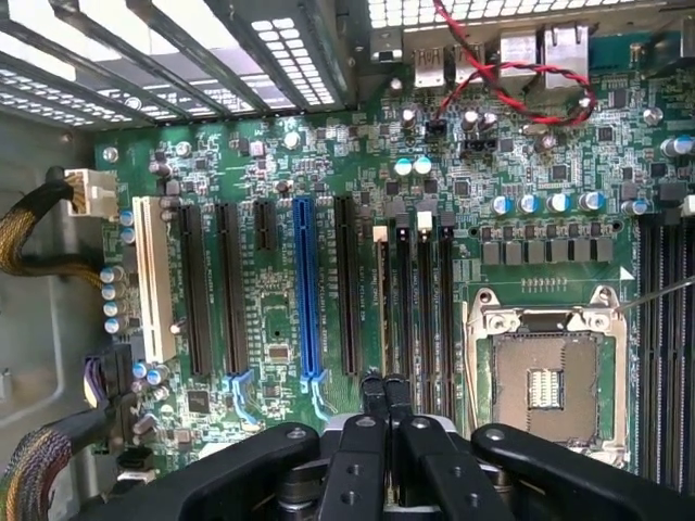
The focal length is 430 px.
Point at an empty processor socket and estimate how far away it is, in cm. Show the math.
Location: (543, 370)
Opposite edges: (471, 371), (626, 368)
Size in the image = sqrt((626 - 471)^2 + (371 - 368)^2) = 155 px
Physical size ≈ 7.4 cm
Depth = focal length * physical size / size in the image = 430 * 7.4 / 155 = 20.5 cm
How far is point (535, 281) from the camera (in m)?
0.207
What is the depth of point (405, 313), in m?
0.214
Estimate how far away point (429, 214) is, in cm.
19.3
